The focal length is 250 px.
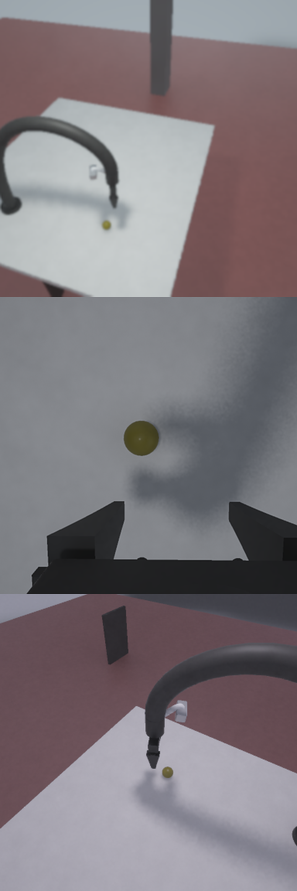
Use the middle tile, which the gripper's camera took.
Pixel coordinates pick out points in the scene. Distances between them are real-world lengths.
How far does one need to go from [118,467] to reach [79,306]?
195mm

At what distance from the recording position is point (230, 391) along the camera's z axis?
288 mm

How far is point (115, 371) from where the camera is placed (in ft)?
0.965

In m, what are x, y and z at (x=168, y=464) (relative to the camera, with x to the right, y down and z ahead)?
(0.025, 0.023, 0.299)

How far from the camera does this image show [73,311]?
11.49 inches

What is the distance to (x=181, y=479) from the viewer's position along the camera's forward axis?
0.982 ft

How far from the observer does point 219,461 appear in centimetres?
29.5

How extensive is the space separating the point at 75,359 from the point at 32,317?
0.231 ft

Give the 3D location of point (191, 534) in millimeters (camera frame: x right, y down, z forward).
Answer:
(53, 111, 304)

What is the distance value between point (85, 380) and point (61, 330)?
6.5 centimetres

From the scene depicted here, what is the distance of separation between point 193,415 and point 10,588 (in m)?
0.321

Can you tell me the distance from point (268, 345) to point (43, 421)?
28.2cm

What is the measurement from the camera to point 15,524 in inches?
12.44

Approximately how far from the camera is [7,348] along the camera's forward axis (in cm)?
30.0

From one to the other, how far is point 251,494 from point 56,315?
316 millimetres

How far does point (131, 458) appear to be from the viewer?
301 mm

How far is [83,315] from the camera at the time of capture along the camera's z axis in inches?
11.48

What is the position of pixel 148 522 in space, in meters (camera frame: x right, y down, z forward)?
(0.001, 0.097, 0.306)
